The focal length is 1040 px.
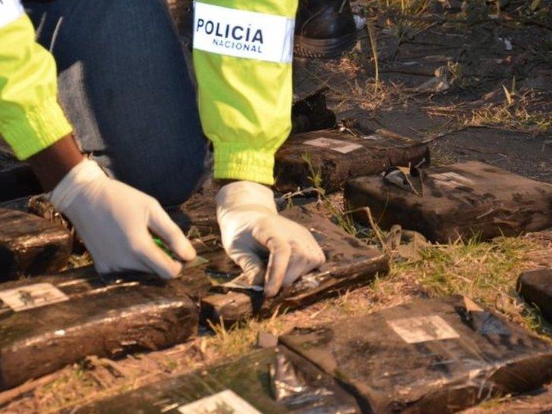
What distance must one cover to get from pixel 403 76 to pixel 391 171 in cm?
174

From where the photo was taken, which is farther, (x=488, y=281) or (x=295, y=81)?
(x=295, y=81)

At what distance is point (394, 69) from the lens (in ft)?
16.0

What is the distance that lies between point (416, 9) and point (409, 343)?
3.52 metres

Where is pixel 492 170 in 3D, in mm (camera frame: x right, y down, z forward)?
(688, -115, 3304)

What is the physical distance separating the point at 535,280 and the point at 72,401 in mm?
1188

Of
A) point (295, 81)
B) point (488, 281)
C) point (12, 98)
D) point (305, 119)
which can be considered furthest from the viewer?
point (295, 81)

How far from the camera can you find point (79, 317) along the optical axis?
2263mm

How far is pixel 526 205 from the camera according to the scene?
308cm

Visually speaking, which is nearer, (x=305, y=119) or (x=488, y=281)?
(x=488, y=281)

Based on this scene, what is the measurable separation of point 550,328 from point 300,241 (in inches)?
25.7

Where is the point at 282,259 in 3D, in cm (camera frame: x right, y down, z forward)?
(2, 12, 245)

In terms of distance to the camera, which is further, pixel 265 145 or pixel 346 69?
pixel 346 69

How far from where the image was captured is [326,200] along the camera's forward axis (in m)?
3.29

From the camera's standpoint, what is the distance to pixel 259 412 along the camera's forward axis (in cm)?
200

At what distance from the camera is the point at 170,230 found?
8.05ft

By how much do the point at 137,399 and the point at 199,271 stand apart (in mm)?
589

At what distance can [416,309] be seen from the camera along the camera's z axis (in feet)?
7.99

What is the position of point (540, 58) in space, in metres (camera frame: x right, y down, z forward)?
(1.25, -0.70, 4.91)

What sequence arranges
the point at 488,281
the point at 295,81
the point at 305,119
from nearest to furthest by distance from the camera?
the point at 488,281
the point at 305,119
the point at 295,81

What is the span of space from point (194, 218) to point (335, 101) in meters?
1.58

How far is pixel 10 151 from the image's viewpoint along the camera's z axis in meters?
3.40

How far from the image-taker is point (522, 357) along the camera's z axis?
2239 mm
